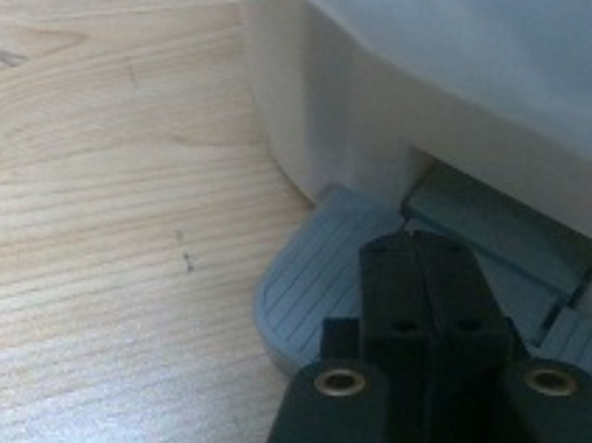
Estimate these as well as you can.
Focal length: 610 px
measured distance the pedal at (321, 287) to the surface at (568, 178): 4.4 cm
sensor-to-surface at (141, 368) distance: 12.0 cm
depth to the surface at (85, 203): 14.7 cm
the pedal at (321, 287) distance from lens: 10.1 cm
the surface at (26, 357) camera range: 12.2 cm
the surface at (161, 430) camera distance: 11.2 cm
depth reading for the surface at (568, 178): 9.5 cm
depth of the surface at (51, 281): 13.3 cm
